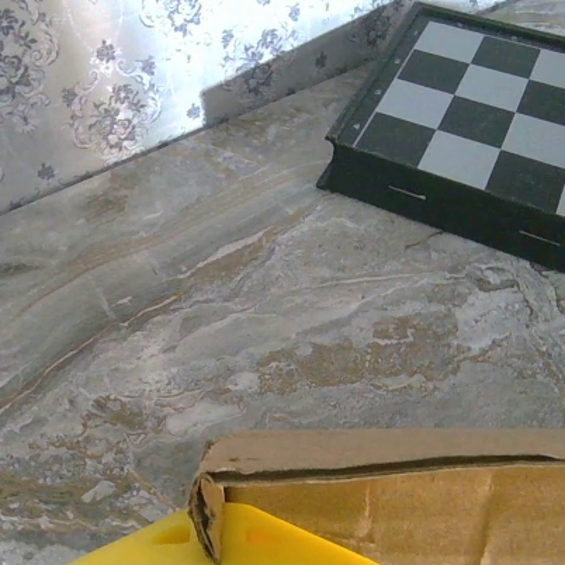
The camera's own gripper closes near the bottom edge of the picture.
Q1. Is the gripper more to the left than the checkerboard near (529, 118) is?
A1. Yes.

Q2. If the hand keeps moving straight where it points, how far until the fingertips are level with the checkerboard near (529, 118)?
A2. Around 12.1 in forward.

